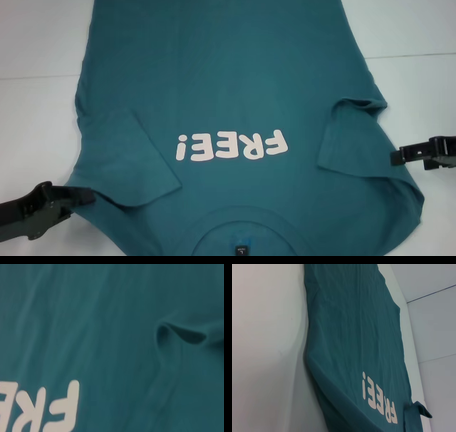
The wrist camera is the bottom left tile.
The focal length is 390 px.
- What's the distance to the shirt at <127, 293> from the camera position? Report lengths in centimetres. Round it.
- 35 centimetres
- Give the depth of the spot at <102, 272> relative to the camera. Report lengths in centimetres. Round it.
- 38 centimetres
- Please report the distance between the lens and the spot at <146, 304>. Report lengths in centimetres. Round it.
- 34 centimetres
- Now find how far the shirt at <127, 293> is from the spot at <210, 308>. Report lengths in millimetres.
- 85 millimetres
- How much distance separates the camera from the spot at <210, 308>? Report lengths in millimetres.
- 297 millimetres
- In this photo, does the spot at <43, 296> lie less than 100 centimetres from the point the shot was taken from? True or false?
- True
